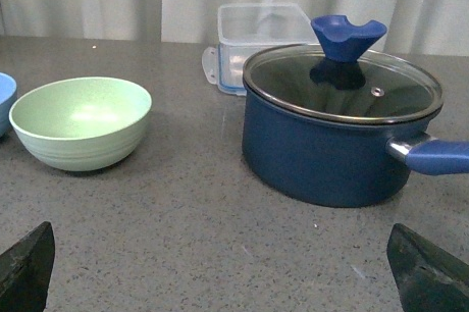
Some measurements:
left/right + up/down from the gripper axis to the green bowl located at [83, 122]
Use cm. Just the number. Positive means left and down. (+11, +13)
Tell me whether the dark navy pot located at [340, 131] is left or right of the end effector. right
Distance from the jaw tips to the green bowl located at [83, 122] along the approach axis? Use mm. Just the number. 318
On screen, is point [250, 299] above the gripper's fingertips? no
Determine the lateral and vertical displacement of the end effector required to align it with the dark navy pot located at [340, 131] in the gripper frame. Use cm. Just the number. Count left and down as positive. (-11, +7)
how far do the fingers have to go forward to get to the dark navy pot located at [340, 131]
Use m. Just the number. 0.19
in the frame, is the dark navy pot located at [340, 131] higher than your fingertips yes
